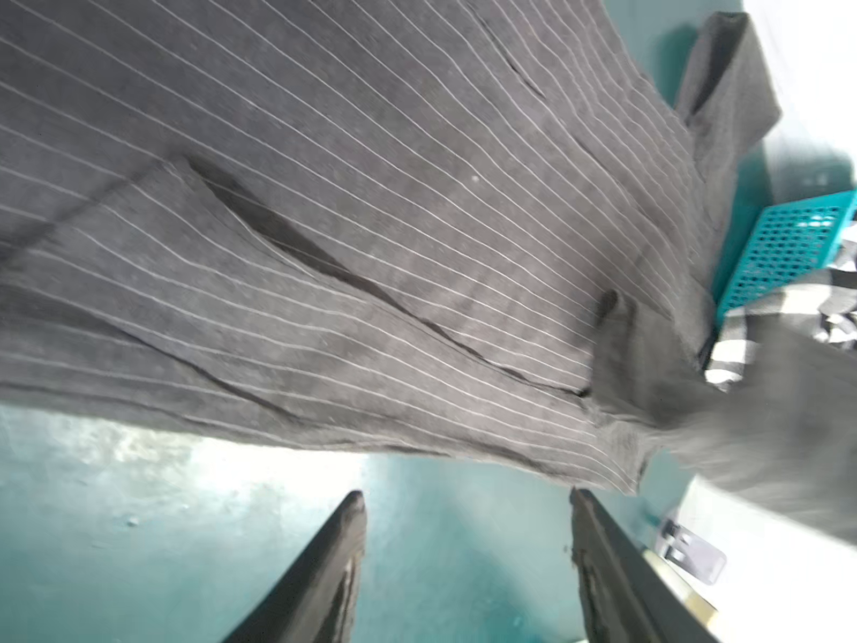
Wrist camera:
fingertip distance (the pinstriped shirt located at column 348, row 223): 14cm.
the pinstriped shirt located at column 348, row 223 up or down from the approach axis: Up.
